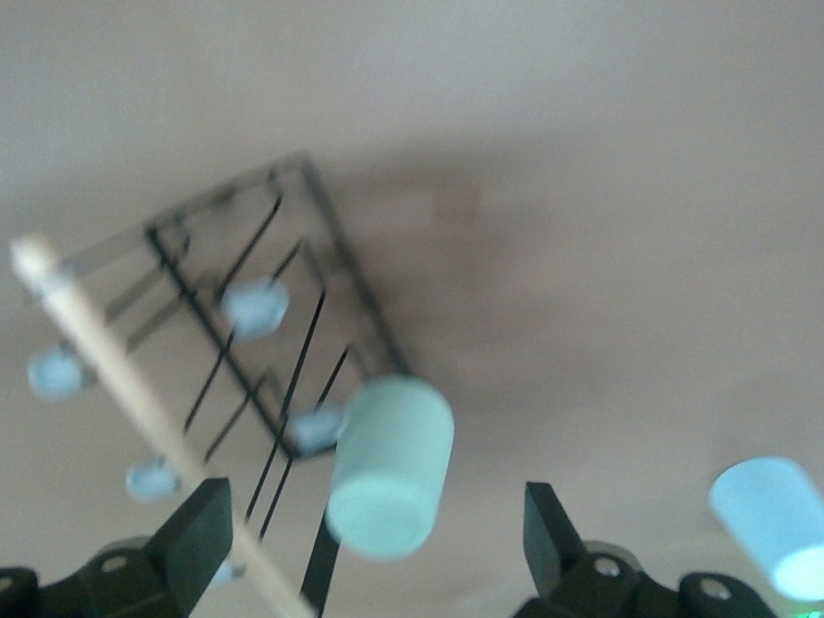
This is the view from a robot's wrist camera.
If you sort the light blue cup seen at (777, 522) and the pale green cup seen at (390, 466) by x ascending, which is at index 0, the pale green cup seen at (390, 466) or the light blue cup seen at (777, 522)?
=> The pale green cup
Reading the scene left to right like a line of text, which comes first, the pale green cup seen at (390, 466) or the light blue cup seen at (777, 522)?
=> The pale green cup
